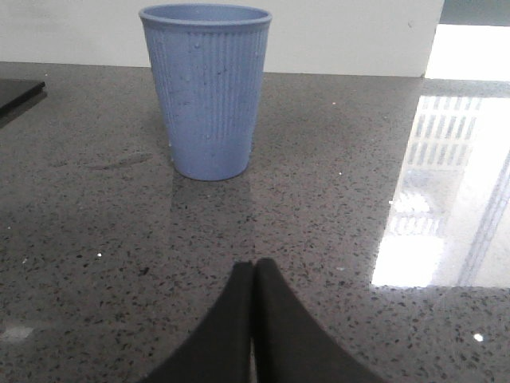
fingertips—the pale blue ribbed cup distance? [m]
0.151
